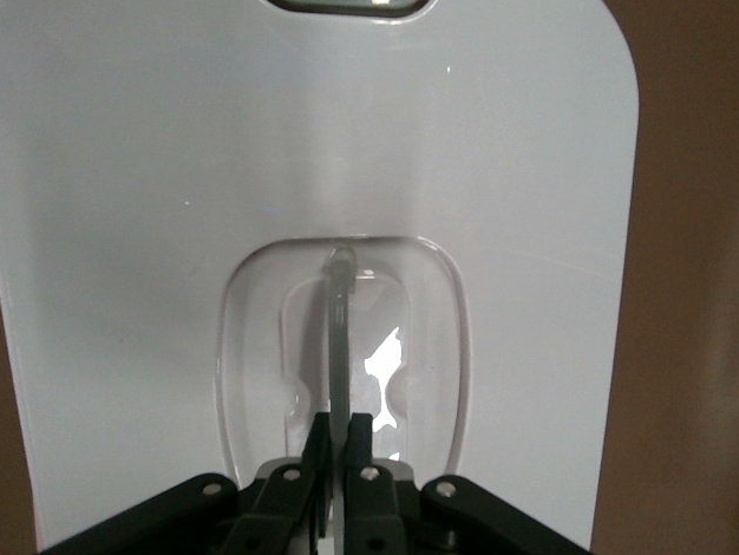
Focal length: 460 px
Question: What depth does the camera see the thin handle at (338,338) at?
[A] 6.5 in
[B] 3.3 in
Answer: A

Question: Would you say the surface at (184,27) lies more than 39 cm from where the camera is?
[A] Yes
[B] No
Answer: B

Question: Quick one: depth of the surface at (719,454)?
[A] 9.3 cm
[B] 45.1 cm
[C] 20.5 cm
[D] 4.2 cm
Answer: B

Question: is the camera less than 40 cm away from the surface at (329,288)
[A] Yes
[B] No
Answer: A

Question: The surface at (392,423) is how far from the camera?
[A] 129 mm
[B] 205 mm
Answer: B

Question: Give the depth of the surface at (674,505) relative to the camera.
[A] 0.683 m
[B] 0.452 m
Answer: B

